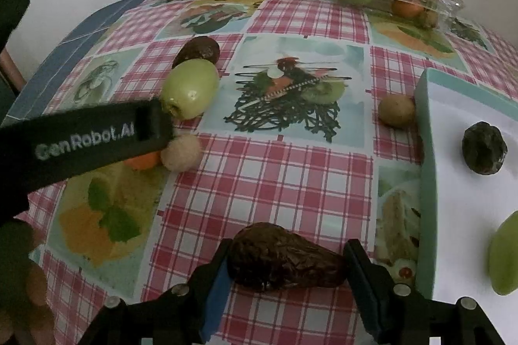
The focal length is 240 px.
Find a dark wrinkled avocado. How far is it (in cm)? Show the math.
Position in the image: (286, 259)
Opposite edges: (286, 229), (289, 288)
Apparent size = √((289 − 286)² + (288 − 229)²) = 59 px
Actual size ≈ 2.7 cm
Depth = focal length × actual size ÷ apparent size = 240 × 2.7 ÷ 59 = 11.0 cm
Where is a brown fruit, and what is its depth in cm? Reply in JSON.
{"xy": [397, 110], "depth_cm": 14.3}
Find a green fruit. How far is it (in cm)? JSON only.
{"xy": [190, 88], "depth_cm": 13.9}
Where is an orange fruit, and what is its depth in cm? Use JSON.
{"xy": [144, 160], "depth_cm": 13.2}
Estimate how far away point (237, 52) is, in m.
0.195
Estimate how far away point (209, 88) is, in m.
0.149
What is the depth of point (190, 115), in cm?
15.0
